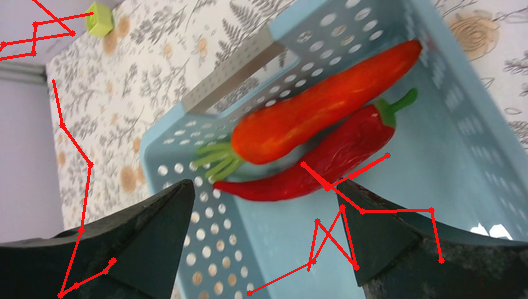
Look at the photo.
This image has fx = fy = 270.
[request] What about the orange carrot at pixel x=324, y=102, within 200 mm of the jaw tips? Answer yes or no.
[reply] Yes
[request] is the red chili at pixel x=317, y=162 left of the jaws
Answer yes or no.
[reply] No
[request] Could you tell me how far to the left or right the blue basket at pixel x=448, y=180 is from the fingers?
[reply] Right: 118 mm
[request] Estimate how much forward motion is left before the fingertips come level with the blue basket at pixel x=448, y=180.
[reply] Approximately 15 mm
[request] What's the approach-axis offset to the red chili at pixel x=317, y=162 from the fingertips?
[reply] Approximately 34 mm
